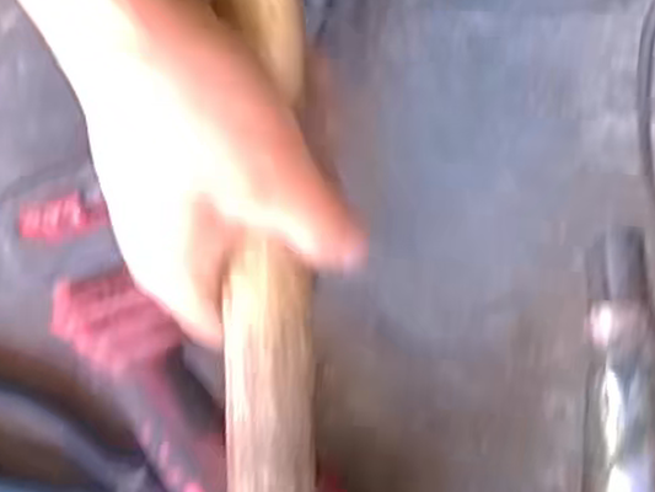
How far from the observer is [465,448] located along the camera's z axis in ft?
1.60

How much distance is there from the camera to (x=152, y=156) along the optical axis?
0.29 metres

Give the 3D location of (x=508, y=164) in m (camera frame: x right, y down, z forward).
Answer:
(0.101, -0.045, 0.520)

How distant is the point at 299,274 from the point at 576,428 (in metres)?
0.23

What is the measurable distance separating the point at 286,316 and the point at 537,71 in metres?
0.28

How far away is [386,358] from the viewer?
1.636 ft

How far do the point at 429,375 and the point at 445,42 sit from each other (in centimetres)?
19.0

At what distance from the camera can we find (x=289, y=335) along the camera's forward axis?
317mm

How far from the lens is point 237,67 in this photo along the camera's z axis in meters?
0.28

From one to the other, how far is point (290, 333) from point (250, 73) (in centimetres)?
9.0

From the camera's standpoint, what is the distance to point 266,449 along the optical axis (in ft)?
1.03

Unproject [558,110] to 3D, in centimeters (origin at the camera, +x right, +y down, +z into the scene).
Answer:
(13.0, -7.5, 52.6)

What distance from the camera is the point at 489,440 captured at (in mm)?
487

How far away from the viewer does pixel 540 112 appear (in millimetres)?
526

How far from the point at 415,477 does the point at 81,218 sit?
215 mm

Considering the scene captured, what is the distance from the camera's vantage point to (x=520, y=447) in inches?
19.04

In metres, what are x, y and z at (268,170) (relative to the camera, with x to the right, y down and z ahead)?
(-0.018, -0.022, 0.282)
